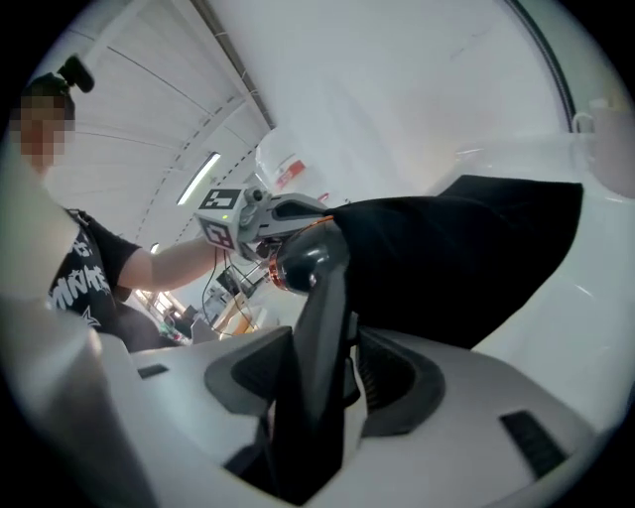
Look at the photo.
**If I'm looking through this camera, how far away is the point at (x=370, y=155)? Roughly is fine. Say it as you would aloud.**
Sixty-seven centimetres

**Report the depth value at the point at (x=351, y=166). Roughly is fine. Say it as you would aloud.**
Ninety-six centimetres

**Estimate how far from the lens the point at (x=362, y=182) is. Roughly is fine. Say it as you would aloud.**
Ninety-nine centimetres

**Who's farther from the camera here, the point at (x=330, y=125) or the point at (x=205, y=199)?**
The point at (x=330, y=125)

**What's the as-the-crow-flies distance from the point at (x=351, y=166) to the point at (x=224, y=208)? Roughly is fine. Say it as you would aloud.**
One hundred two centimetres

**camera to the point at (x=224, y=208) longer than camera to the point at (x=267, y=238)? Return a boolean.**
False

